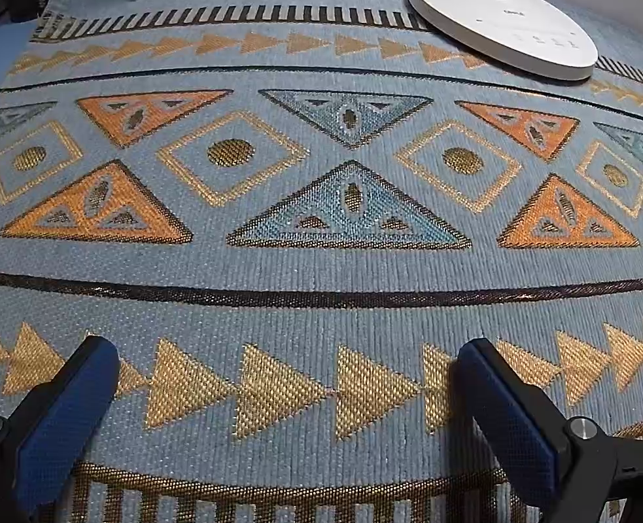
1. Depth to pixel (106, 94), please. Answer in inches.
Approximately 6.8in.
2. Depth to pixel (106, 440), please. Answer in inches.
Approximately 3.8in.
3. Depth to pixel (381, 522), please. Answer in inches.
Approximately 3.6in.
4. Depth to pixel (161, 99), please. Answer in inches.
Approximately 6.8in.
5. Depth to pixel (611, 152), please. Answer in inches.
Approximately 7.2in.
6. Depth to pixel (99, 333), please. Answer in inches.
Approximately 4.4in.
